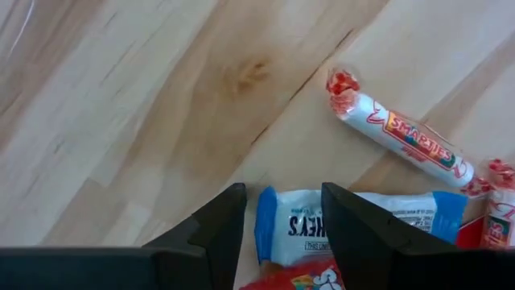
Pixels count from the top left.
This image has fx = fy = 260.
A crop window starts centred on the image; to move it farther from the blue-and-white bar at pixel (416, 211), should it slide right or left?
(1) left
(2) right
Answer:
1
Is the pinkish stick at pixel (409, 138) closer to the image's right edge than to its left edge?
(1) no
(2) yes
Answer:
2
